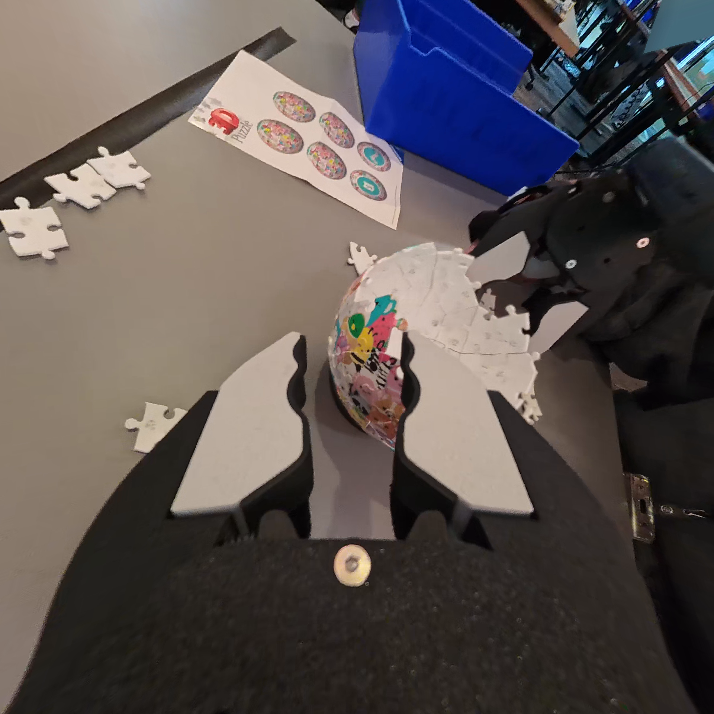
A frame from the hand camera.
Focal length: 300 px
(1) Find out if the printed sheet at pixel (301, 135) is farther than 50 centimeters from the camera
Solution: No
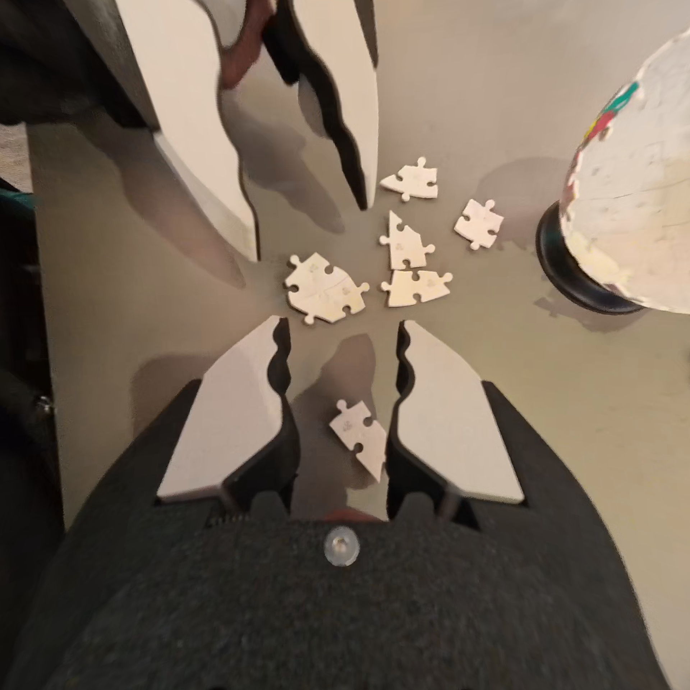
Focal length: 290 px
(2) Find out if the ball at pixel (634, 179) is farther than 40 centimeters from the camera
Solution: No
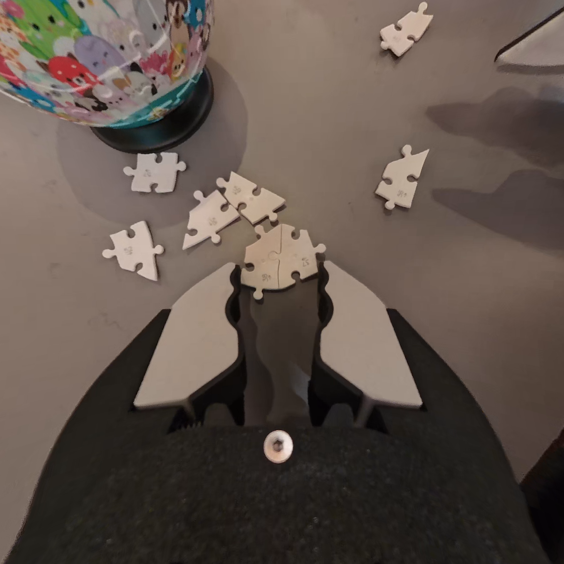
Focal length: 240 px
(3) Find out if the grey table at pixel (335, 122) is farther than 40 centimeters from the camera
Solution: No
